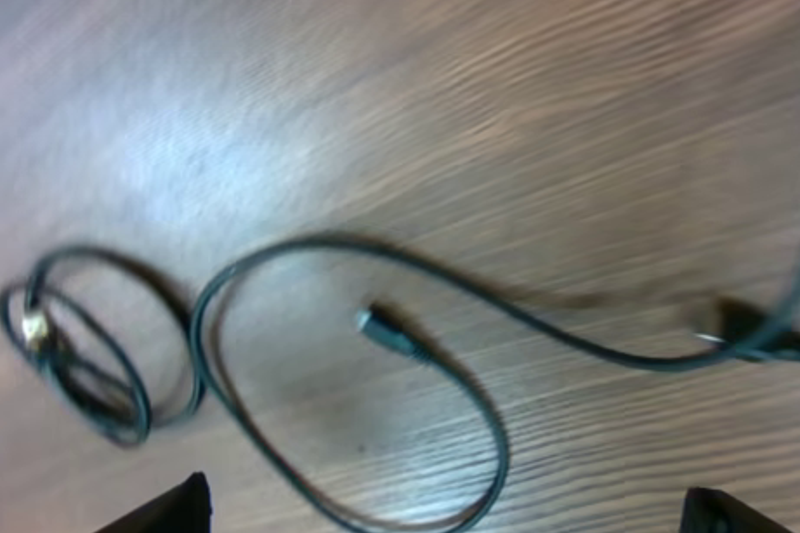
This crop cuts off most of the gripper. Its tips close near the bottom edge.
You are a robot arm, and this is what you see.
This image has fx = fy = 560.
Sideways move to line up with the small connector at column 382, row 329, please. Tell me briefly.
=> Looks like 3.7 cm left.
In the direction the gripper is pointing, how far off is the small connector at column 382, row 329? Tell me briefly.
=> Estimated 18.8 cm.
